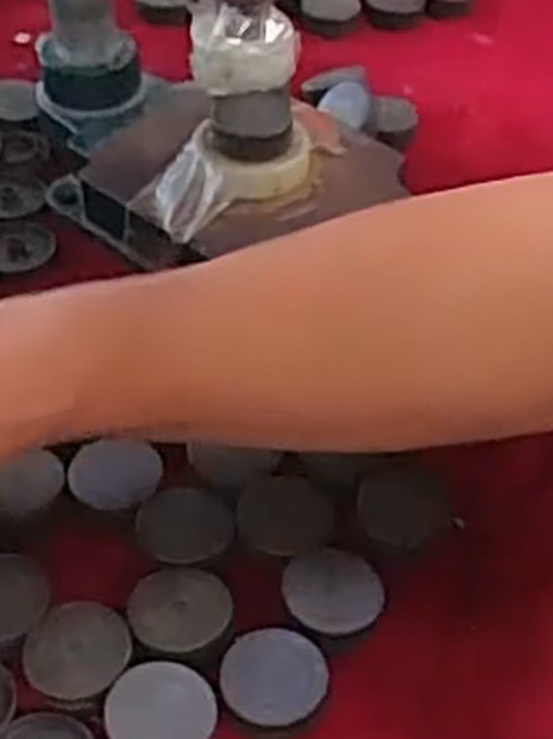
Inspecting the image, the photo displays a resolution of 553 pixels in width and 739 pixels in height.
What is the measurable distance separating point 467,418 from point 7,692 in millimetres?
169

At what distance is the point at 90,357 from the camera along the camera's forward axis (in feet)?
1.027

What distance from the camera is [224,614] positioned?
34.5 cm

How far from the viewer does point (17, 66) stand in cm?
61.7

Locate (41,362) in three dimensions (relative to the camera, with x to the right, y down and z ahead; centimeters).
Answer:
(-6.5, -0.1, 31.0)

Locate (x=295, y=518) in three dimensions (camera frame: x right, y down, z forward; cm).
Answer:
(0.7, 5.1, 37.1)

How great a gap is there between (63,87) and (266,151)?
119 millimetres

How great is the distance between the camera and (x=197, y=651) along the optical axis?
0.335 meters

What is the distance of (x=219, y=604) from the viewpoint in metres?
0.347

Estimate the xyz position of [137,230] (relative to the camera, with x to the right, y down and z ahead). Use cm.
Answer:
(-5.7, -5.6, 46.7)

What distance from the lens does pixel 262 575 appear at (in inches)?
13.98

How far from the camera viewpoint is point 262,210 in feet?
1.536

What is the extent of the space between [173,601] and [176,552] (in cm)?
2.0

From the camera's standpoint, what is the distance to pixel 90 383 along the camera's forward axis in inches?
12.39

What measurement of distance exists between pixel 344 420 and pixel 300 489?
0.045 meters

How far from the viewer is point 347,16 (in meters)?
0.626
